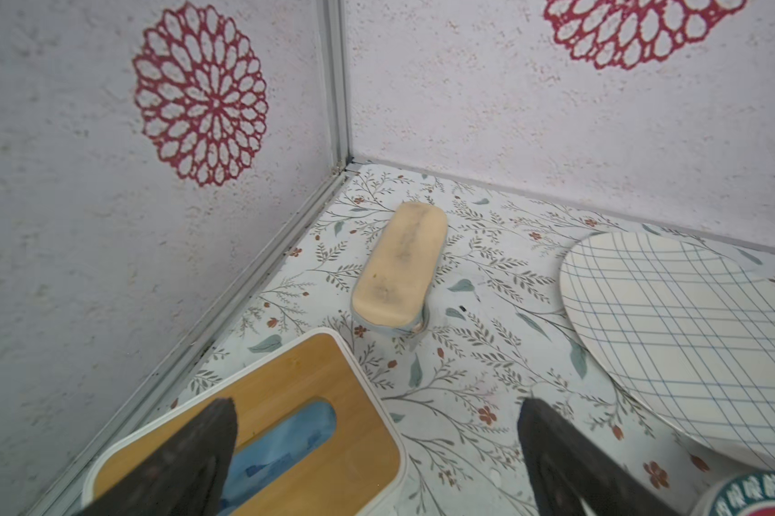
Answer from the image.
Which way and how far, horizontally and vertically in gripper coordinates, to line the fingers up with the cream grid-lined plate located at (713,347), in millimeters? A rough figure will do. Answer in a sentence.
Move the gripper 321 millimeters right and 130 millimeters down.
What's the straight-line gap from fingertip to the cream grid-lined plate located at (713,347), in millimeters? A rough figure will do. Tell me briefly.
381 millimeters away.
